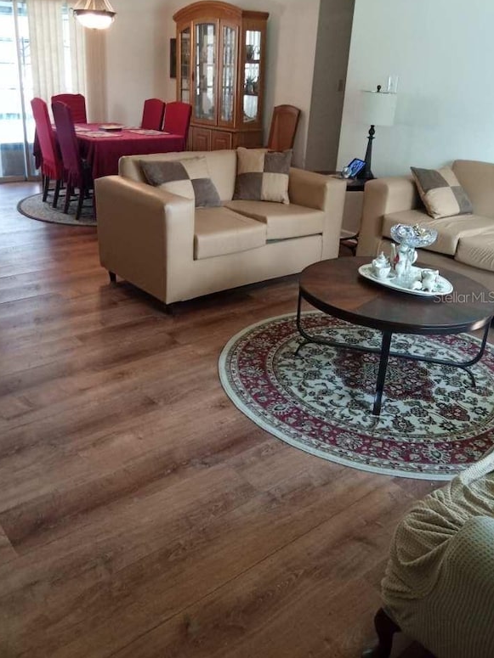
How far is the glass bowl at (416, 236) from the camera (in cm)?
270.5
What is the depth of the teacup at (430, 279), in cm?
255.5
